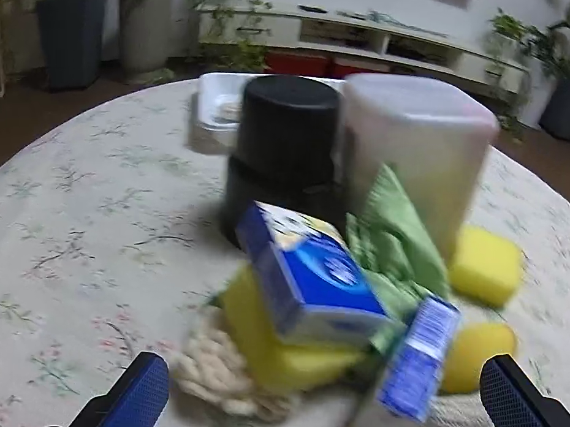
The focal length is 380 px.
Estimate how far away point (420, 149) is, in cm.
23.0
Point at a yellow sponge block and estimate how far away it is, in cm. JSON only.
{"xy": [282, 368], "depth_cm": 15.2}
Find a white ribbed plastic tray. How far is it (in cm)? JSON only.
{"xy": [214, 136], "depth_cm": 35.9}
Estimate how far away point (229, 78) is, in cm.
49.0
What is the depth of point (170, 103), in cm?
44.6
